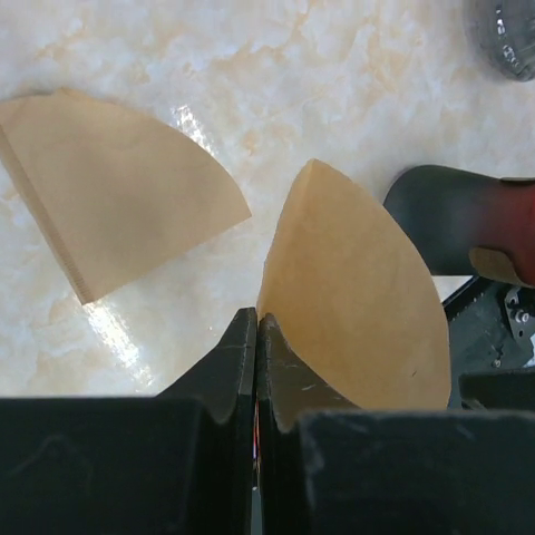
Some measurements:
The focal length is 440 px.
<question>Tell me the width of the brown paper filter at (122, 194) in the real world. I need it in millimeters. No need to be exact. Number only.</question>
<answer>91</answer>
